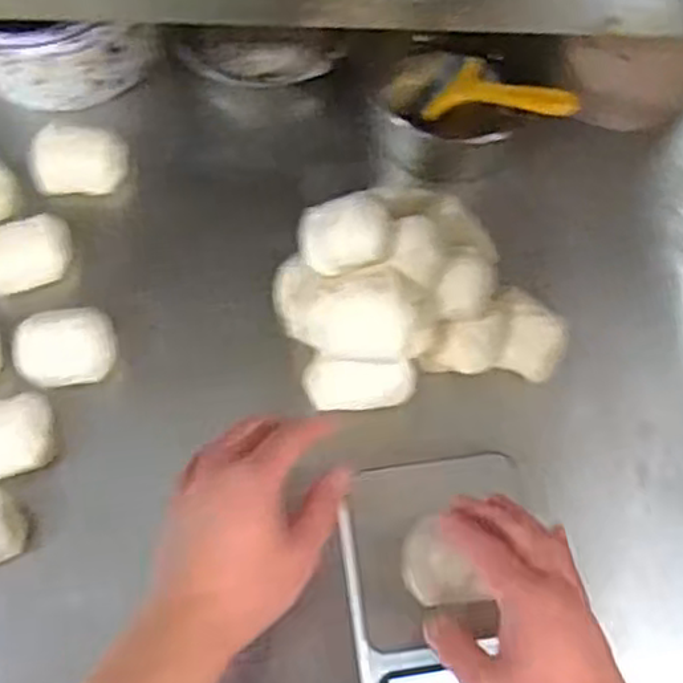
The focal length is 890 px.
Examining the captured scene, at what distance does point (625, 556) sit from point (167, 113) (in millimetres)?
713

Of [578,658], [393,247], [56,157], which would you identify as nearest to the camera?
[578,658]

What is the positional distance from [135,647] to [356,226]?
1.097 feet

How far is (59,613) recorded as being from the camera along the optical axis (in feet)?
2.221

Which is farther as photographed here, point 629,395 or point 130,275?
point 629,395

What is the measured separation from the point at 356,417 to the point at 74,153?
32.7 centimetres

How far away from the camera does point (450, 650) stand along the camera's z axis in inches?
20.19

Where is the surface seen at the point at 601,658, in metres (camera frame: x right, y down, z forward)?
(0.141, 0.170, 0.487)

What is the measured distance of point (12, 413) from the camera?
686mm

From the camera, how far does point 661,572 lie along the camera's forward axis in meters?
1.042

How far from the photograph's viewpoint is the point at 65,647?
2.214 feet

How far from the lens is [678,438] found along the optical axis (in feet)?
3.332

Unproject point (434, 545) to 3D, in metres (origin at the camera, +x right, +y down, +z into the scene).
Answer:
(0.059, 0.129, 0.571)

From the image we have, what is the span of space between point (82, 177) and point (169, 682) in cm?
46.7

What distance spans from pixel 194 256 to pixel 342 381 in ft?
0.724

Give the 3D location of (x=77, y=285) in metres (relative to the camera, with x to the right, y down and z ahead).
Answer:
(-0.232, -0.050, 0.782)

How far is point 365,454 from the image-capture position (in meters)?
0.708

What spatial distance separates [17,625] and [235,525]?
281 mm

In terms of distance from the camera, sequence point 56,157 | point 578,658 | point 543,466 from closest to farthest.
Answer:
point 578,658 < point 56,157 < point 543,466

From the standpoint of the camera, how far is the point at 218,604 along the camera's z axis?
1.487 feet

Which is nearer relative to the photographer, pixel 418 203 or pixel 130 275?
pixel 418 203

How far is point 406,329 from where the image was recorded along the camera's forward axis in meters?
0.651
